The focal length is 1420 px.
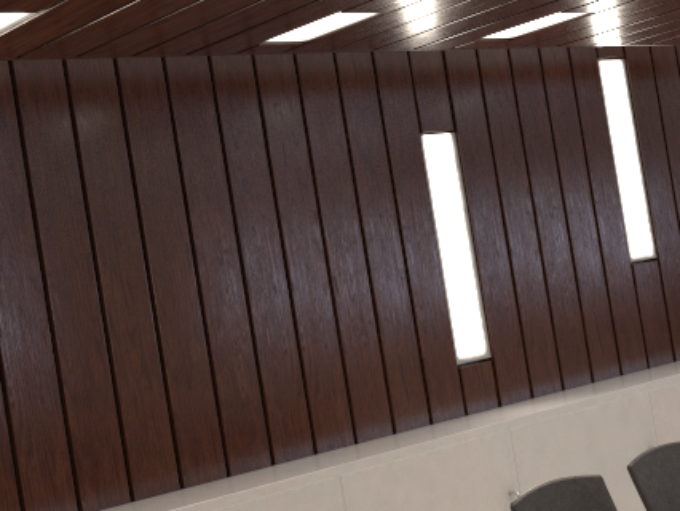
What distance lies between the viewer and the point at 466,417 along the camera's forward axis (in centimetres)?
632

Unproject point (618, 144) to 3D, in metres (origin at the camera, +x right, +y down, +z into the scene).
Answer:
(1.44, -0.57, 7.31)

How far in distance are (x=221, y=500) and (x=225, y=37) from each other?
5.33 feet

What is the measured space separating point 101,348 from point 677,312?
135 inches

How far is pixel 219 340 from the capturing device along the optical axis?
5.60 metres

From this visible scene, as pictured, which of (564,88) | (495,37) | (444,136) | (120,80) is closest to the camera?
(120,80)

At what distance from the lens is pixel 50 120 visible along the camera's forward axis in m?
5.24

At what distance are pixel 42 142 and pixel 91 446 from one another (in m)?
1.13

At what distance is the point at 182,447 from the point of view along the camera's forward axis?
17.8 ft

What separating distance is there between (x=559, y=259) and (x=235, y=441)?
2.11 m

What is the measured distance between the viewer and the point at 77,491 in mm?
5152

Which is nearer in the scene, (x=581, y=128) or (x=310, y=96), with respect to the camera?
(x=310, y=96)

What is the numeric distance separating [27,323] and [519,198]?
8.69ft

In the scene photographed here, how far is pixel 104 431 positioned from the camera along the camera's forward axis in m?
5.23

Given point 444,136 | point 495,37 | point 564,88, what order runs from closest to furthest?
point 495,37 < point 444,136 < point 564,88

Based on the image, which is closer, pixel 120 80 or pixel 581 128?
pixel 120 80

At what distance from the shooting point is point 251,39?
16.1 ft

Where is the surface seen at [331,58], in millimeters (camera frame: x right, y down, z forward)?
(-38, -854, 6129)

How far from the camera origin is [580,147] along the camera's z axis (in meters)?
7.09

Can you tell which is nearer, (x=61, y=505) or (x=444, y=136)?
(x=61, y=505)

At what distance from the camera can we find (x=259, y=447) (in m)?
5.66

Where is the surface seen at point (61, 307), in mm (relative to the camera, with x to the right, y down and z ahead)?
(-1018, 189, 5179)

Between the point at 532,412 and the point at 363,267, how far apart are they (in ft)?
3.15
